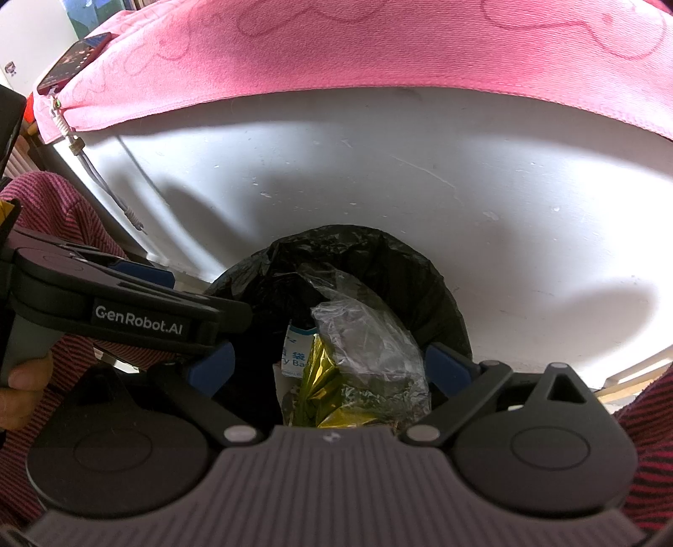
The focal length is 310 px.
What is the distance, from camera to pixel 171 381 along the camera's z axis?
0.071 m

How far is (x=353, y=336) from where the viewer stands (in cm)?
27.4

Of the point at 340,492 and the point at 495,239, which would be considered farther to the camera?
the point at 495,239

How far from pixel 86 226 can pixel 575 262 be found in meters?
0.513

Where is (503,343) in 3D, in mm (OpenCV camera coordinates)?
(276, 123, 441)

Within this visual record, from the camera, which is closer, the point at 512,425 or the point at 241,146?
the point at 512,425

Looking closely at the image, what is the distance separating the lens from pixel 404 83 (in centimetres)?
14.3

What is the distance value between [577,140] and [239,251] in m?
0.527

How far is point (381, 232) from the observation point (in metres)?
0.348

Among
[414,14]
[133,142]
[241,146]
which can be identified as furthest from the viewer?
[133,142]

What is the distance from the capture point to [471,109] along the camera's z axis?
7.47 inches

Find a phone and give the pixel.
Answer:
(73, 63)

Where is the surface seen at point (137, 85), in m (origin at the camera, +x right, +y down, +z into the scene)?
(-0.180, -0.169, 0.212)

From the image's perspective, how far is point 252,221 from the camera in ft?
1.456

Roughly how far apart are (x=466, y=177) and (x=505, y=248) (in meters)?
0.095

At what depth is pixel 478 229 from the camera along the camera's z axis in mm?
282

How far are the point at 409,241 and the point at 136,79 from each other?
0.330 m

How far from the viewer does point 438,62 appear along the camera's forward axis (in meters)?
0.129
